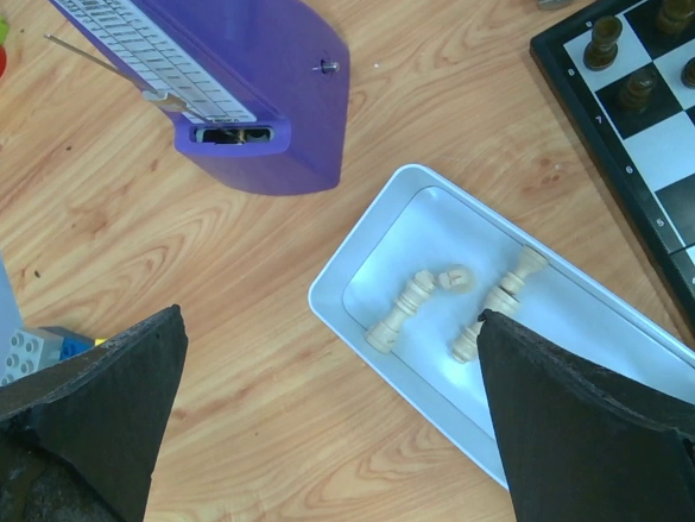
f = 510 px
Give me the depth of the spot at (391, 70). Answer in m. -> 0.339 meters
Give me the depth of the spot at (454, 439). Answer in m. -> 0.257 meters
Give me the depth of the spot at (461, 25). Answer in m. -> 0.326 meters
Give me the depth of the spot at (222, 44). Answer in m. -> 0.233 meters
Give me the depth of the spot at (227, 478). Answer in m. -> 0.353 meters
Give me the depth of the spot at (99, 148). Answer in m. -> 0.418 meters
